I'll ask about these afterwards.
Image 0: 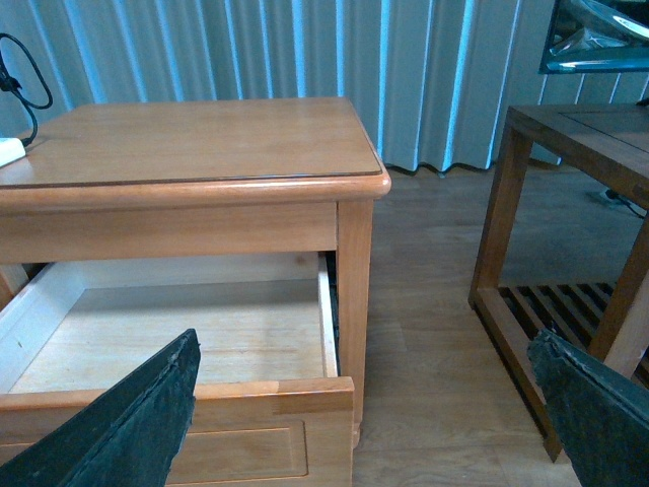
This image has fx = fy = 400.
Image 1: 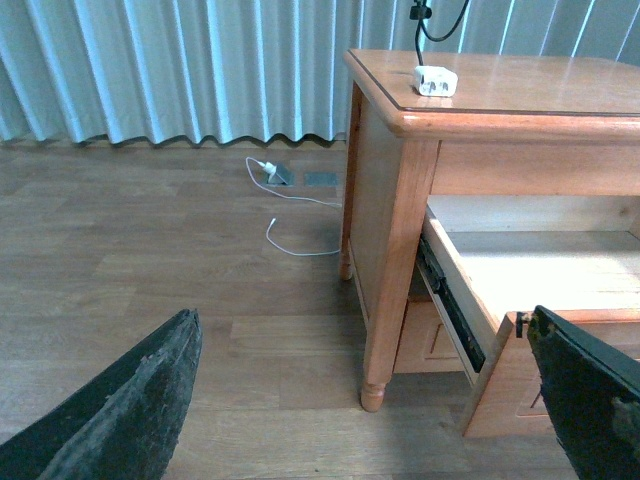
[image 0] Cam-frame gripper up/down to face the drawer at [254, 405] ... Down
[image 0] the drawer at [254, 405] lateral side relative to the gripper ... Left
